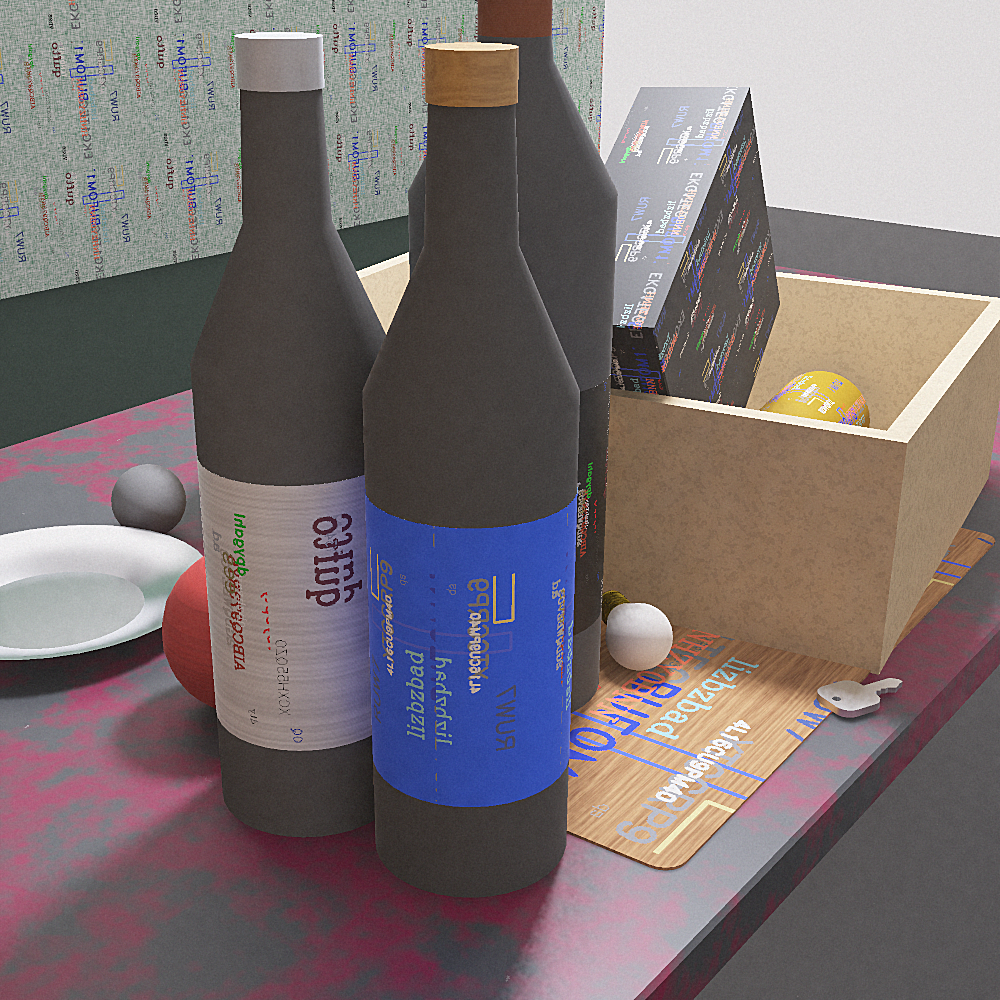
Where along the depth axis is the key near (855,696), counting from the camera in millimeters? No need to be exact. Number only.
Answer:
671
i need the depth for the bottle near (471,519)
Use millimeters. No need to be exact. Number only.
Answer:
480
Quick one: depth of the surface at (574,263) in millimeters? No need to be exact. Number only.
Answer:
580
the depth at the bulb near (635,632) in millimeters? No need to be exact. Number only.
Answer:
682
